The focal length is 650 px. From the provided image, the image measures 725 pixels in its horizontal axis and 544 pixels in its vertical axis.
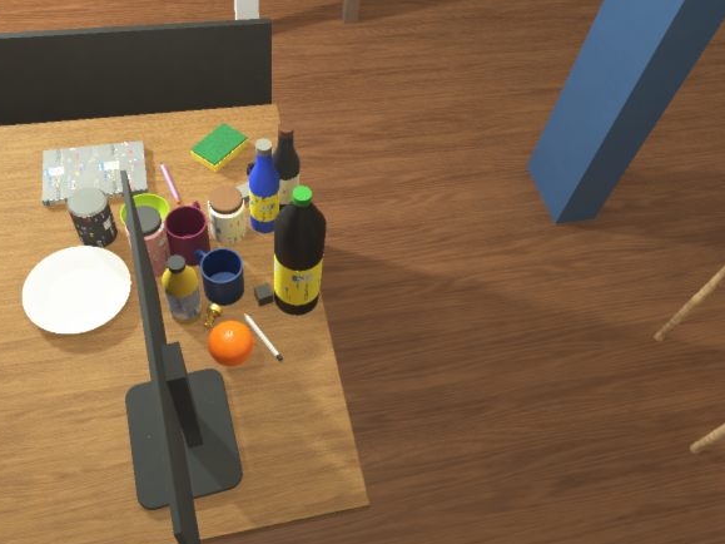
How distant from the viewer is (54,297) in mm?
1219

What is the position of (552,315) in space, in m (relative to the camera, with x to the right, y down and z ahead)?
(0.639, 0.145, 2.221)

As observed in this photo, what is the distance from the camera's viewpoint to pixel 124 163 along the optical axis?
1406mm

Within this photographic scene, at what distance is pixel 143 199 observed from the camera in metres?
1.35

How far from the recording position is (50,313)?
1196 mm

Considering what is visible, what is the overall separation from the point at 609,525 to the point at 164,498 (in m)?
1.34

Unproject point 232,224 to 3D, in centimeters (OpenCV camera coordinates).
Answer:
(-25.8, -9.3, 128.0)

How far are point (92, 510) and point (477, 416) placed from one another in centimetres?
123.5

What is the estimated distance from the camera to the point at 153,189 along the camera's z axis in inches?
54.87

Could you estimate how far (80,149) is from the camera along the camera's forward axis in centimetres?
141.3

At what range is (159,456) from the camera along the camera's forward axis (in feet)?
3.52

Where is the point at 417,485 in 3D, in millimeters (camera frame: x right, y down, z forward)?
(153, 601, 1848)

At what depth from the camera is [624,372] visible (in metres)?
2.13

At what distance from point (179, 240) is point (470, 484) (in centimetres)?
113.0

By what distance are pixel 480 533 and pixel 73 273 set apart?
125.5 cm

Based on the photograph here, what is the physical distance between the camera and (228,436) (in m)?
1.11

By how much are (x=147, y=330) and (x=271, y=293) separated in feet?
1.58

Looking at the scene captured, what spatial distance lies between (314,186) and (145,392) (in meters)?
1.41
